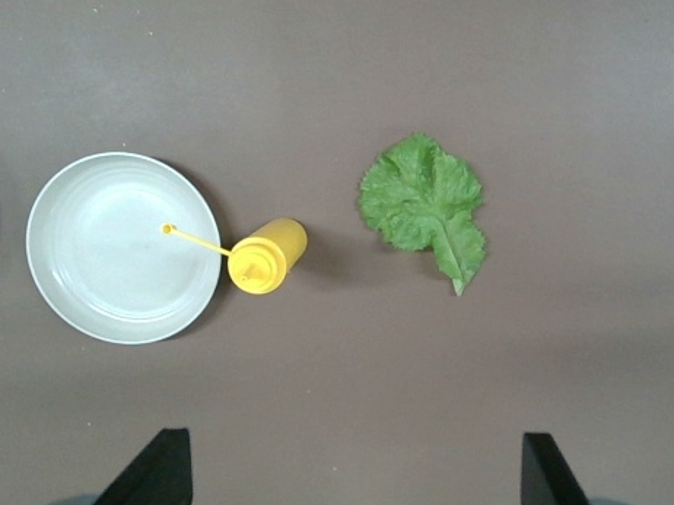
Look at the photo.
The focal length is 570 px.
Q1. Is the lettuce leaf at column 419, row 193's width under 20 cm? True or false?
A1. True.

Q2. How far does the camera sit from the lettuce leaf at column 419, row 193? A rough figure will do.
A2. 57 cm.

